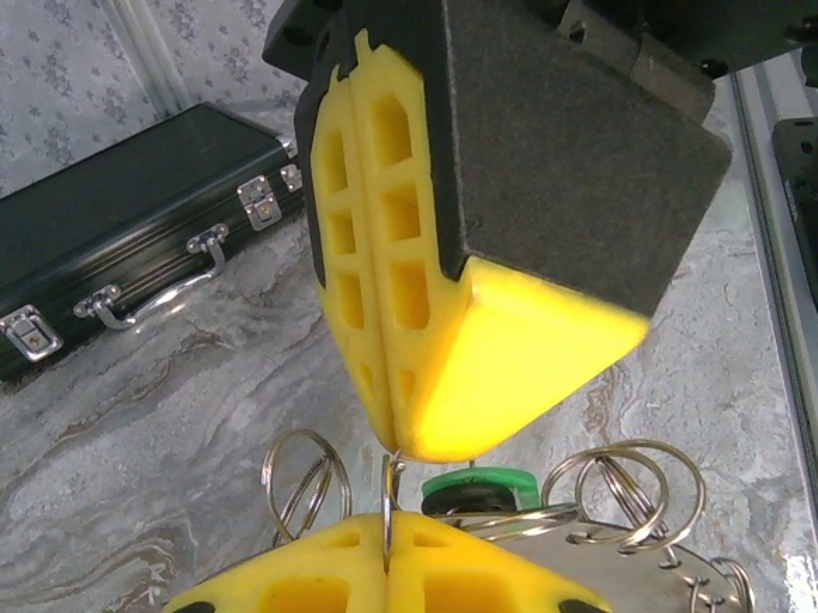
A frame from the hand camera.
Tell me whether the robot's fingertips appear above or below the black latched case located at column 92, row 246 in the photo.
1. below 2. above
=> 1. below
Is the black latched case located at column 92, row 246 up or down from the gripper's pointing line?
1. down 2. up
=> 1. down
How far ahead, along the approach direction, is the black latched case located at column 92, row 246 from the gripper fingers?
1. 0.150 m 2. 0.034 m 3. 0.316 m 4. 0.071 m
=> 3. 0.316 m
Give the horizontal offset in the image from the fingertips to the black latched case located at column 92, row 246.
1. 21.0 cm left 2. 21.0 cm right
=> 1. 21.0 cm left
